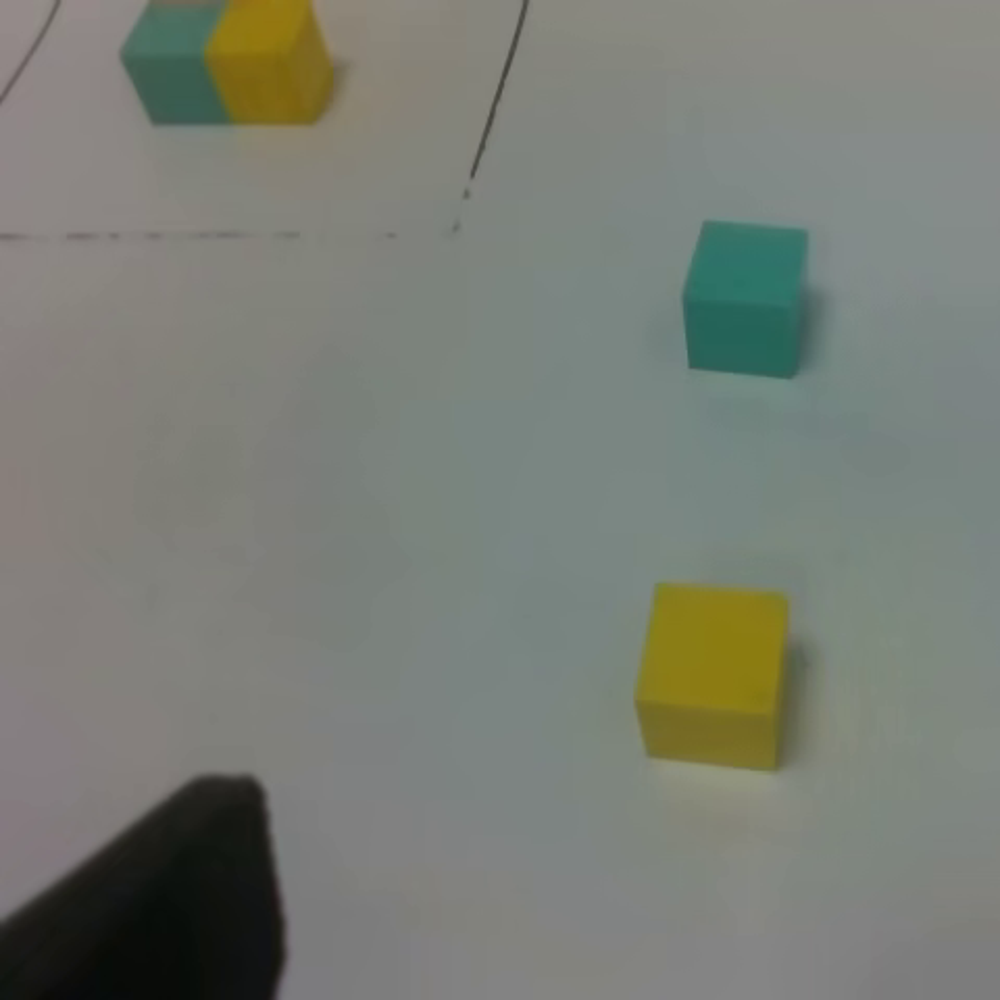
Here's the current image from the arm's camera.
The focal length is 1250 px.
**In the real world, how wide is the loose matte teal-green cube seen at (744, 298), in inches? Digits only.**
1.5

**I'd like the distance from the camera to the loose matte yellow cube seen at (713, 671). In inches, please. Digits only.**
12.6

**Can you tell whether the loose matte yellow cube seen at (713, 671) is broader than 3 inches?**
no

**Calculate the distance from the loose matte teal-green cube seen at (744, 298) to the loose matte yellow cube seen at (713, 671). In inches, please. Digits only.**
5.5

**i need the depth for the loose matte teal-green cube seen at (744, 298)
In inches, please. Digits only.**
16.0

